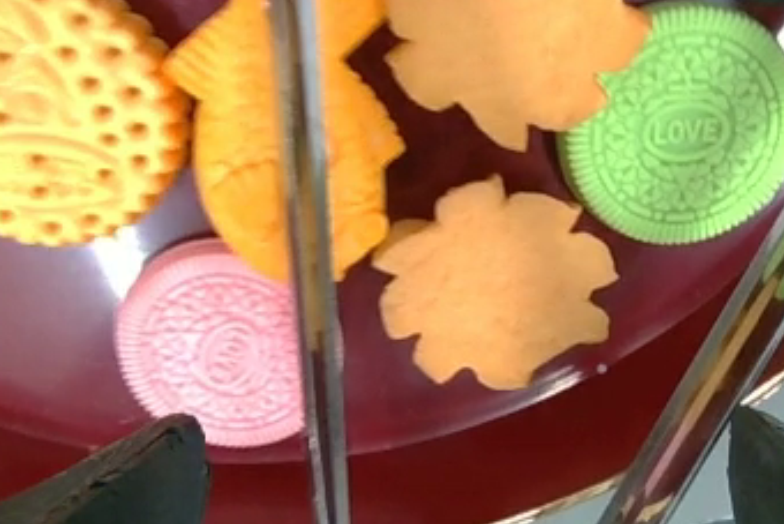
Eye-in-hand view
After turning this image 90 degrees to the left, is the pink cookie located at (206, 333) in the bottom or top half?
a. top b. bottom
b

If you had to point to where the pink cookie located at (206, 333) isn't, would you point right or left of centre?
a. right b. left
a

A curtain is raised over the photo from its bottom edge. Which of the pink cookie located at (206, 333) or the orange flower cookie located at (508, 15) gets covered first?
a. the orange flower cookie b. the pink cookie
b

